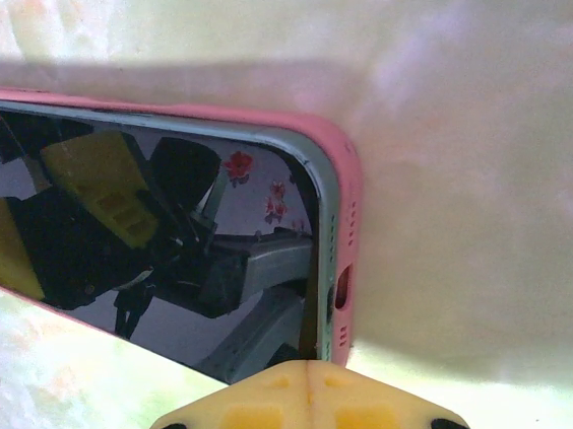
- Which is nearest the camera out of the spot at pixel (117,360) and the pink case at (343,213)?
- the pink case at (343,213)
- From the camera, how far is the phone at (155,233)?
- 104 millimetres
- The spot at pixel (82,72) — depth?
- 107 millimetres
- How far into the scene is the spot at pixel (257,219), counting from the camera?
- 86 millimetres
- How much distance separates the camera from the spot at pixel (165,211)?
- 99 millimetres
